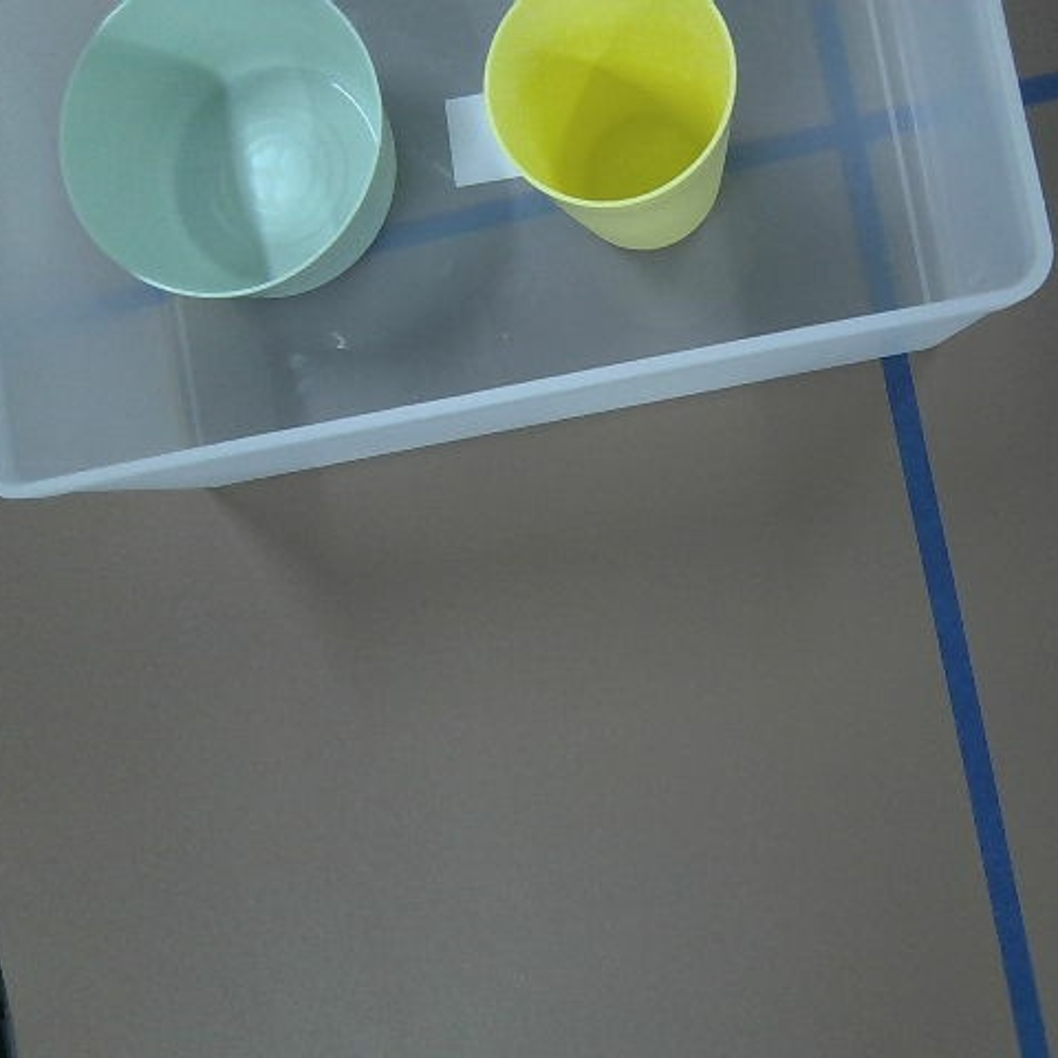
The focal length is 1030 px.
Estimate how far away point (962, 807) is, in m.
0.37
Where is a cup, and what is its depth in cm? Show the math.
Location: (228, 166)
Edges: (62, 148), (393, 148)
Size in pixels = 393 - 62 = 331 px
Actual size ≈ 12.0 cm
Distance from the camera = focal length × actual size / size in pixels = 1030 × 12.0 / 331 = 37.3 cm
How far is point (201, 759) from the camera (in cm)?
39.9
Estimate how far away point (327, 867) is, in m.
0.39
